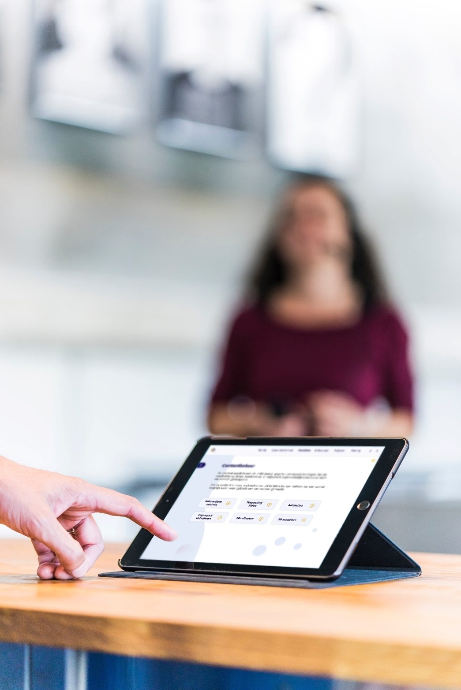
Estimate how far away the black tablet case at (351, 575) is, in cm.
92.0
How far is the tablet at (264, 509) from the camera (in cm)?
91.6
